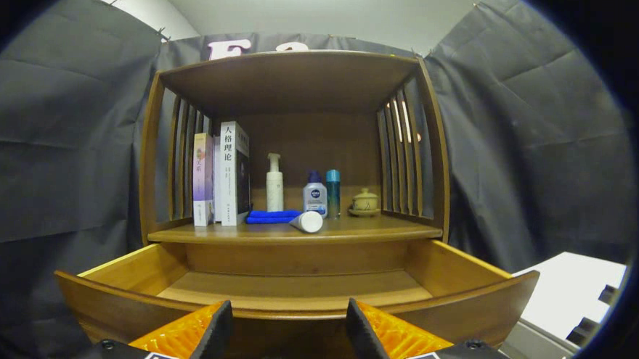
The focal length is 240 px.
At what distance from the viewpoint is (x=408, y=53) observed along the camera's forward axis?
156.7 centimetres

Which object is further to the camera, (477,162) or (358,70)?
(477,162)

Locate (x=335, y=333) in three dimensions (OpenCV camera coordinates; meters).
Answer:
(0.014, 0.117, 0.128)

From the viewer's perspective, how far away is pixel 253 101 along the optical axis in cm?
60.1

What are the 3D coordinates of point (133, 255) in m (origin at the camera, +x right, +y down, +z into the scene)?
(-0.281, 0.123, 0.262)

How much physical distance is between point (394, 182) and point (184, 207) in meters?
0.54

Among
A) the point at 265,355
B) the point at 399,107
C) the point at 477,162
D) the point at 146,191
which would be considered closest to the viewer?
the point at 265,355

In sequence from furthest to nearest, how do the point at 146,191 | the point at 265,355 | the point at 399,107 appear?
1. the point at 399,107
2. the point at 146,191
3. the point at 265,355

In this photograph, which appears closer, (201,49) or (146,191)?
(146,191)

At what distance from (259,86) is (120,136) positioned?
0.71 metres

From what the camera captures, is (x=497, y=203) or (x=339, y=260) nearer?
(x=339, y=260)

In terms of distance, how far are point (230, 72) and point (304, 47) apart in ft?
3.75

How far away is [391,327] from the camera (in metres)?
0.10

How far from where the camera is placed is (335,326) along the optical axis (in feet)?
0.42

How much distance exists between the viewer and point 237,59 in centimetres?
38.9

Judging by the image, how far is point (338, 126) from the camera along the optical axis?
0.74 m

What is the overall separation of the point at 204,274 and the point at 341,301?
0.30m

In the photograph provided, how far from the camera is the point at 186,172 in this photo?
506 mm

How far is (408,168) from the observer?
53.4 cm

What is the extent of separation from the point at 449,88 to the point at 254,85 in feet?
4.74

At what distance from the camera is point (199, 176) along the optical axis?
0.48 meters

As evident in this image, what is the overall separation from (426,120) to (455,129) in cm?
98.4

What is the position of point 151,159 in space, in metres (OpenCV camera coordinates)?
(-0.311, -0.057, 0.366)
